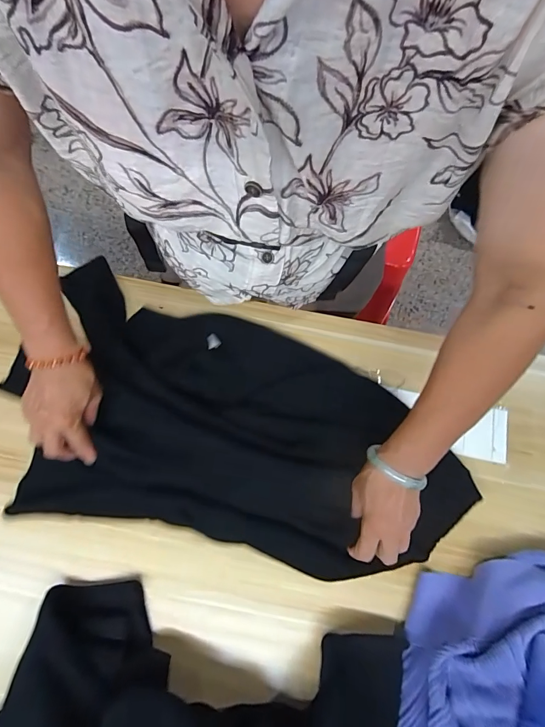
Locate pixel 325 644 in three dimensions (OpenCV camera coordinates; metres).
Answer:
(0.063, 0.336, 0.449)

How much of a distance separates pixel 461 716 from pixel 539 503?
27.4 centimetres

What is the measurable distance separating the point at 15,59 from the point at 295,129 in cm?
16.9

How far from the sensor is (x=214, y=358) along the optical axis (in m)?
0.54

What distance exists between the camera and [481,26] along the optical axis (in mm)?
157

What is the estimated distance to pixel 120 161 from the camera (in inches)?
9.56

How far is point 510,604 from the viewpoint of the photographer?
44.1cm

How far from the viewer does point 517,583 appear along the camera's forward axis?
46.0cm

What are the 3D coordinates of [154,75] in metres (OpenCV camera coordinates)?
(-0.063, -0.152, 0.193)

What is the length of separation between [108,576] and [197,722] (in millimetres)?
186

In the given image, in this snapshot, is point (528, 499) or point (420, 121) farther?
point (528, 499)

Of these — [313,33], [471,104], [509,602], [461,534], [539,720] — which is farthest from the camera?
[461,534]

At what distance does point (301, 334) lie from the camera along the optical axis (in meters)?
0.56

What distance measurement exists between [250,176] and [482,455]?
0.50 meters

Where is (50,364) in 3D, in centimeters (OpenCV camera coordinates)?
(-24.9, 0.1, 40.8)

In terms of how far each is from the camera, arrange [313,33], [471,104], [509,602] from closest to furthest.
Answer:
[313,33] < [471,104] < [509,602]

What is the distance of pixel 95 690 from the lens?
0.39m

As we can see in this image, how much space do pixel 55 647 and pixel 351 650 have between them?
33.5 cm

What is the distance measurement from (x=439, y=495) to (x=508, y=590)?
0.12m

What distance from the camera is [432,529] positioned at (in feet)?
1.61

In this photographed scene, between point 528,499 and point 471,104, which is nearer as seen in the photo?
point 471,104

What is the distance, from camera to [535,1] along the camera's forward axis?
0.15 m
